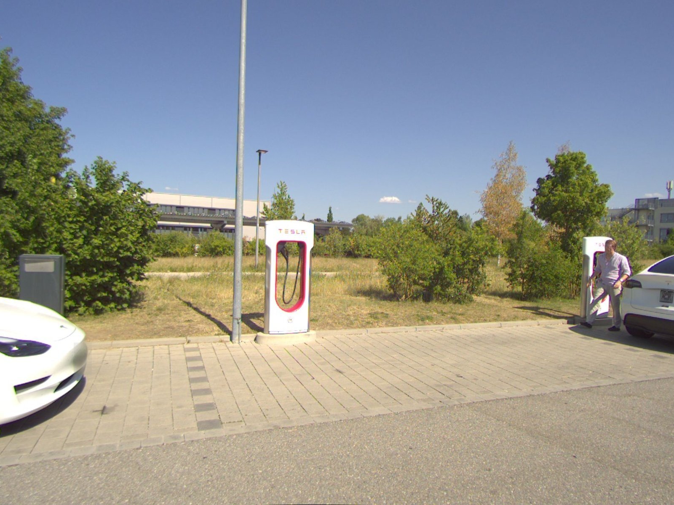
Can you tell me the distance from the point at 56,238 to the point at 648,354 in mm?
9788

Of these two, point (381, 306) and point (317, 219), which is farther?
point (317, 219)

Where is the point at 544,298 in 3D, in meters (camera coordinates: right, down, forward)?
(5.76, 1.23, 11.88)

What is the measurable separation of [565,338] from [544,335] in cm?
33

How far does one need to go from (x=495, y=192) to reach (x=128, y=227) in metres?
27.3

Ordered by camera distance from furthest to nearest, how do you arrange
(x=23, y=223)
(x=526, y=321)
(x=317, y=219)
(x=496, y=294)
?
(x=317, y=219) → (x=496, y=294) → (x=526, y=321) → (x=23, y=223)

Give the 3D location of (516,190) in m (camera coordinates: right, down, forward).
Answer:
(13.96, -4.71, 33.25)

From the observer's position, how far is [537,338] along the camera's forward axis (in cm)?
738

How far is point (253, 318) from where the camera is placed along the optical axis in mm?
7223

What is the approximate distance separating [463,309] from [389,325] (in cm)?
241

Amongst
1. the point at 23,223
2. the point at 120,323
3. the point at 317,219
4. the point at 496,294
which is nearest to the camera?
the point at 120,323

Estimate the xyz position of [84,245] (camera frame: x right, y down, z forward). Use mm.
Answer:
(-4431, -110, 7073)

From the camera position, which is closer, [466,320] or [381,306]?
[466,320]

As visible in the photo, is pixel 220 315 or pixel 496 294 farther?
pixel 496 294

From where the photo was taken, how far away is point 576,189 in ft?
56.5

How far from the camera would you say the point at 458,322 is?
8.03 metres

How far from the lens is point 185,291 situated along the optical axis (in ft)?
32.8

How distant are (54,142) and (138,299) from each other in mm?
4794

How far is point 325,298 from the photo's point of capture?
9830 mm

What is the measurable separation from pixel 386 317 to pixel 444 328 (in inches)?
41.7

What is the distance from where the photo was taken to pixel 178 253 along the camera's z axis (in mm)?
25898

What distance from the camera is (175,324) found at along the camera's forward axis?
6523 millimetres

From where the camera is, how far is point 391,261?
9993 millimetres
